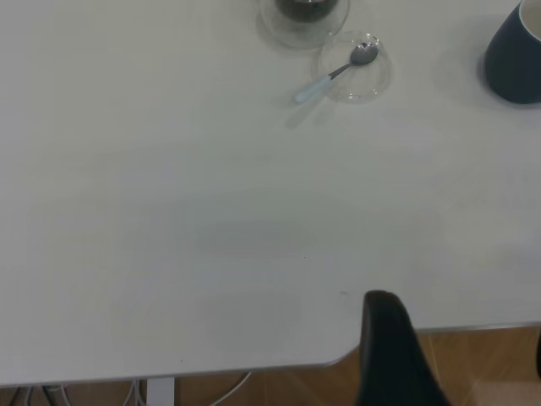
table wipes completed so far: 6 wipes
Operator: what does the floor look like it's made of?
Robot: wood or wood-look laminate
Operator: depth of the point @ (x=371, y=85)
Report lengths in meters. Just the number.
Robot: 0.578
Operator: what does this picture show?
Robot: a white tabletop seen from above with a spoon on a small clear dish, a dark cup, a clear glass vessel holding something dark, and a black gripper finger at the bottom.
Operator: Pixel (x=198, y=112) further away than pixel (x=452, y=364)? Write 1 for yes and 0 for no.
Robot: 0
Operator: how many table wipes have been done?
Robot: 6 wipes
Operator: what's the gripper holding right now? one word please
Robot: nothing
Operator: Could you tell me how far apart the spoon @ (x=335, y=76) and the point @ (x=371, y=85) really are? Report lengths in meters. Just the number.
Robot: 0.042
